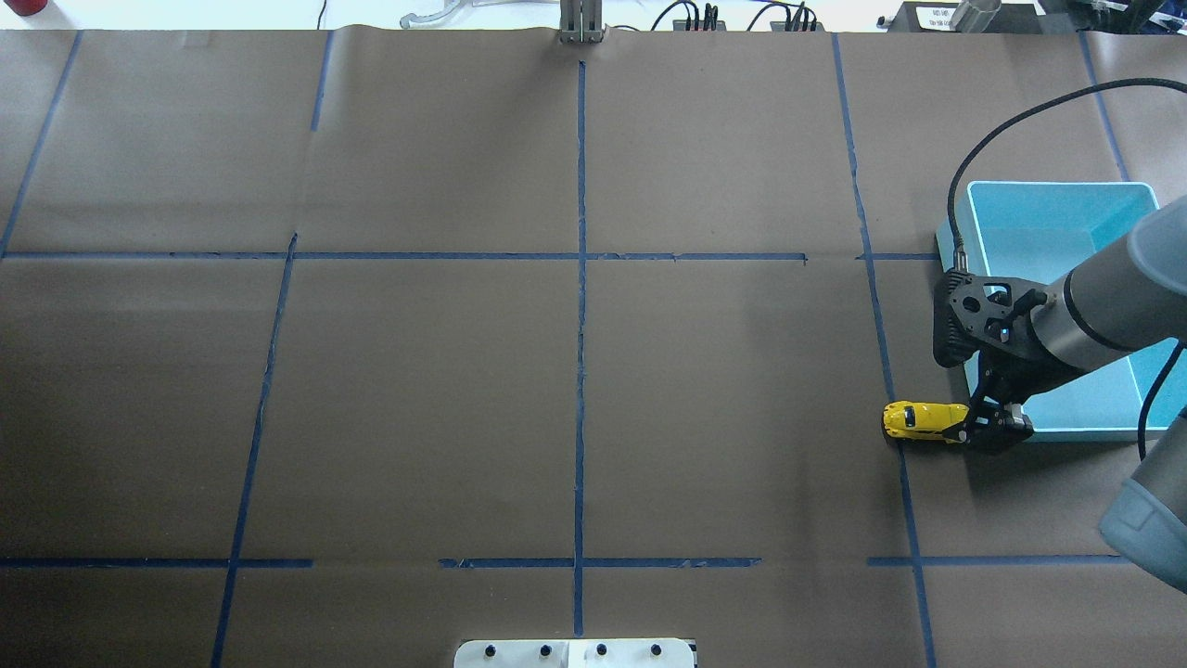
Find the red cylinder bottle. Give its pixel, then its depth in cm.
(23, 7), 116.2 cm
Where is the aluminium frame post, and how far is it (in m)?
(580, 21), 0.992 m
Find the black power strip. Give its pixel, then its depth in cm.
(710, 21), 112.3 cm
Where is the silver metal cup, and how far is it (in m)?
(968, 16), 1.076 m
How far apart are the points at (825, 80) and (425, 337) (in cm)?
72.5
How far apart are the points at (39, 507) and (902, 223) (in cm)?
116.3
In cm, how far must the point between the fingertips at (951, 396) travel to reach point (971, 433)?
7.2
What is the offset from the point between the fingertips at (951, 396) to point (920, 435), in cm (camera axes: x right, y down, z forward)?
1.9, 5.8, 10.5
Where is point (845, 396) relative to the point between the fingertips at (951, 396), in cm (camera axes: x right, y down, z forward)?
-6.1, 1.3, 13.8
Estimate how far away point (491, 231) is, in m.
0.908
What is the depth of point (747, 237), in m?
0.910
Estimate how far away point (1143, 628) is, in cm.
73.7
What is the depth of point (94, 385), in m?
0.823
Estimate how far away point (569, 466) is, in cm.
79.5
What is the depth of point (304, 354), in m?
0.844
